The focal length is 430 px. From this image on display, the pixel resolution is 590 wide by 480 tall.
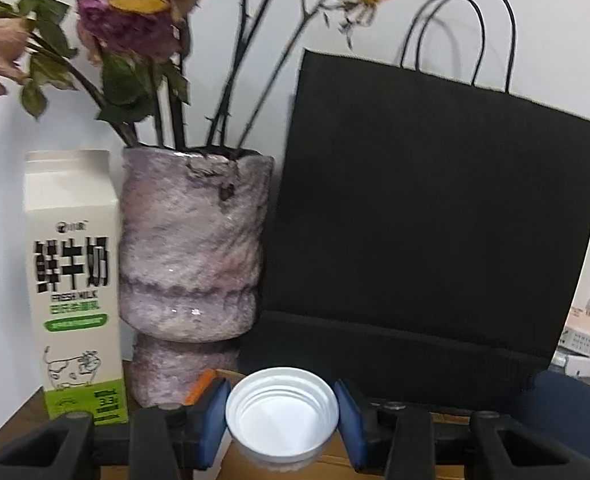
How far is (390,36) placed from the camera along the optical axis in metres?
0.38

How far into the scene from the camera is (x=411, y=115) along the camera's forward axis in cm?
29.3

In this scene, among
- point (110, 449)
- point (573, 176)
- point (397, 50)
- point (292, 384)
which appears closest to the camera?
point (110, 449)

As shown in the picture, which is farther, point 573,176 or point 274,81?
point 274,81

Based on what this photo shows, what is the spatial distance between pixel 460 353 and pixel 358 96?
8.44 inches

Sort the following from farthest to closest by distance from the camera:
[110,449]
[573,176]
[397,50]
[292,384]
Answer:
[397,50], [573,176], [292,384], [110,449]

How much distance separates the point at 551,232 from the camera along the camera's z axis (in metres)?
0.29

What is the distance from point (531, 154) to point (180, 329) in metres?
0.30

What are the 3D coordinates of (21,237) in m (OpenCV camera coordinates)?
(-0.337, -0.011, 0.451)

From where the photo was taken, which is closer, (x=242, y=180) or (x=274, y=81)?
(x=242, y=180)

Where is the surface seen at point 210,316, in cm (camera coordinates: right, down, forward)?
(-6.6, 5.8, 32.1)

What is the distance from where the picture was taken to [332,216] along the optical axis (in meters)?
0.31

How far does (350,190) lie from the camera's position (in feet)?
1.01

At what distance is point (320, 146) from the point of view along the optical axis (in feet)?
0.99

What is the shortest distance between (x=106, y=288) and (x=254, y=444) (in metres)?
0.23

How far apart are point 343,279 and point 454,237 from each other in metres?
0.09

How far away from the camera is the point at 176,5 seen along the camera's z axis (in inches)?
8.24

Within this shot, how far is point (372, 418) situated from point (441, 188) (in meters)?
0.23

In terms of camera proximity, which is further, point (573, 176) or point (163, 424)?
point (573, 176)

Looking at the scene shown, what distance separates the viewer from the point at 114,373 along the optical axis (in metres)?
0.32

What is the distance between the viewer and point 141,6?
0.19 meters

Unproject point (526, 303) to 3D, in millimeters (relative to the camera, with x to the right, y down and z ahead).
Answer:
(185, 46, 302)

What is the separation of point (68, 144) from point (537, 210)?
465 mm
